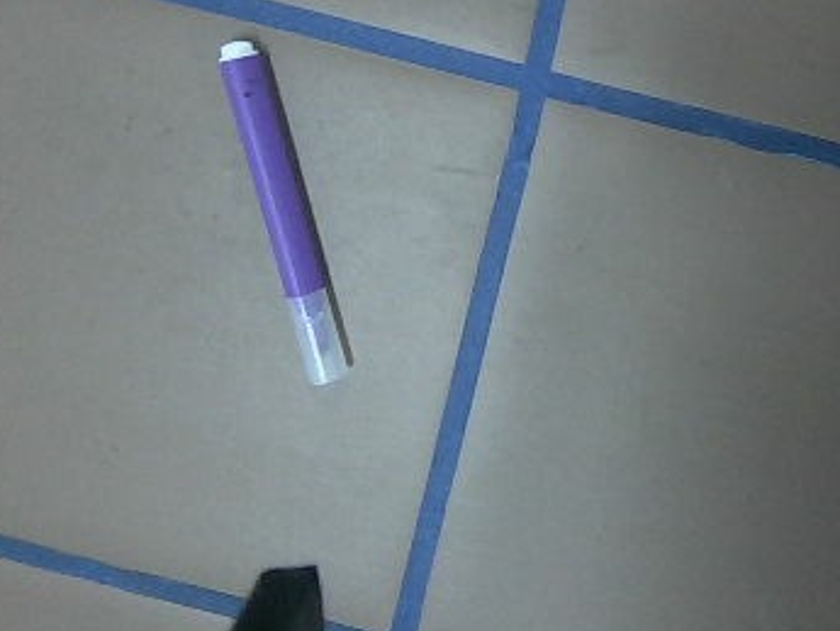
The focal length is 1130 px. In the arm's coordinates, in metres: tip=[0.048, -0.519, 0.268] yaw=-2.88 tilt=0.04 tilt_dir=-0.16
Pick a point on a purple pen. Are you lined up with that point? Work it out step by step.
Purple pen: pixel (244, 66)
Spot straight below the gripper: (635, 258)
Offset right in the image ≈ -0.144 m
Offset up in the image ≈ 0.077 m
Image right, in the arm's axes = (cos(yaw), sin(yaw)) = (cos(-2.88), sin(-2.88)) = (-0.966, -0.259)
Image up, in the arm's axes = (-sin(yaw), cos(yaw)) = (0.259, -0.966)
Move = offset right × image right + offset up × image up = -0.144 × (-0.966, -0.259) + 0.077 × (0.259, -0.966) = (0.159, -0.037) m
New position = tip + move = (0.048, -0.519) + (0.159, -0.037) = (0.207, -0.556) m
Distance to move = √(0.159² + (-0.037)²) = 0.163 m
Lined up (within 0.02 m)? 0.163 ≥ 0.02, so no
